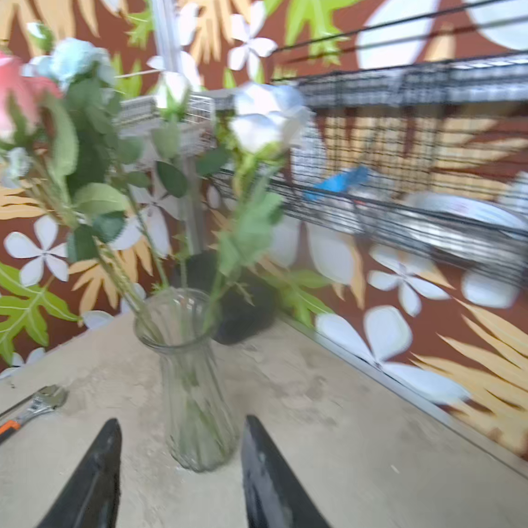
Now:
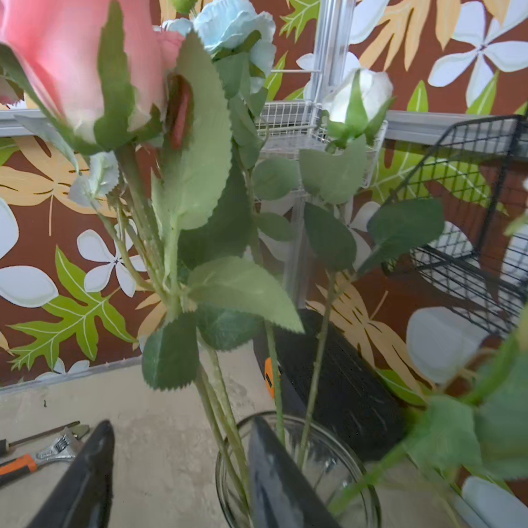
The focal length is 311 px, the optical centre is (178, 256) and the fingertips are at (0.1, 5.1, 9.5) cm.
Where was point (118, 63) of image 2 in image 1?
[16, 108]
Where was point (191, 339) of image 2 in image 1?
[87, 238]
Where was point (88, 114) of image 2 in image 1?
[8, 131]
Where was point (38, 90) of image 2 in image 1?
out of view
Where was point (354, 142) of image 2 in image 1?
[175, 119]
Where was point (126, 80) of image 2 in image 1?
[21, 114]
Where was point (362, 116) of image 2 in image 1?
[173, 101]
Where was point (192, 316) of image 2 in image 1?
[88, 228]
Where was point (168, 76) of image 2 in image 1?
[39, 108]
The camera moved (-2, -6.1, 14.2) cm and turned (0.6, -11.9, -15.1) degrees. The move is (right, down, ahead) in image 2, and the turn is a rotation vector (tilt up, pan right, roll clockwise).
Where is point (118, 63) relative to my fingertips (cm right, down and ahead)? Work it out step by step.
Same point in image 1: (16, 108)
Lens distortion: small, but non-square pixels can throw off triangulation
Depth ≈ 8.5 cm
Right of the camera ≈ -1.6 cm
Down from the camera ≈ -4.9 cm
Offset = (right, down, depth) - fingertips = (-1.6, -4.9, 8.5) - (0.1, 5.1, 9.5) = (-1.7, -10.0, -1.0) cm
Would the fingertips close on that exact spot? no
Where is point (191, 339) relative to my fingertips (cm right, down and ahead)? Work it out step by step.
Same point in image 1: (87, 238)
Lens distortion: small, but non-square pixels can throw off triangulation
Depth ≈ 14.2 cm
Right of the camera ≈ 0.6 cm
Down from the camera ≈ 3.5 cm
Offset = (right, down, depth) - fingertips = (0.6, 3.5, 14.2) - (0.1, 5.1, 9.5) = (0.5, -1.6, 4.7) cm
Would the fingertips close on that exact spot? no
